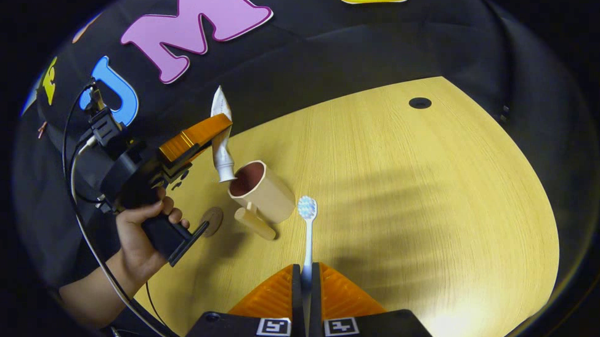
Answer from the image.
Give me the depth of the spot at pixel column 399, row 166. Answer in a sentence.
The distance from the camera to the spot at pixel column 399, row 166 comes out to 0.303 meters.
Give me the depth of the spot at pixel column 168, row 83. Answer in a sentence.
The distance from the camera to the spot at pixel column 168, row 83 comes out to 0.427 meters.
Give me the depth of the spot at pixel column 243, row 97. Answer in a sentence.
The distance from the camera to the spot at pixel column 243, row 97 comes out to 0.520 meters.
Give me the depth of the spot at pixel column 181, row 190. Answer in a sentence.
The distance from the camera to the spot at pixel column 181, row 190 comes out to 0.639 meters.
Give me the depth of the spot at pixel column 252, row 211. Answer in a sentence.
The distance from the camera to the spot at pixel column 252, row 211 comes out to 0.280 meters.
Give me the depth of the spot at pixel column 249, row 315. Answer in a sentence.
The distance from the camera to the spot at pixel column 249, row 315 comes out to 0.068 meters.
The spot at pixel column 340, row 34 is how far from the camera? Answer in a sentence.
The spot at pixel column 340, row 34 lies at roughly 0.344 meters from the camera.
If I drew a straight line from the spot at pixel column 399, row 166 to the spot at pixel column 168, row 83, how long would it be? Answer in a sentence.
The distance of the spot at pixel column 399, row 166 from the spot at pixel column 168, row 83 is about 0.620 meters.
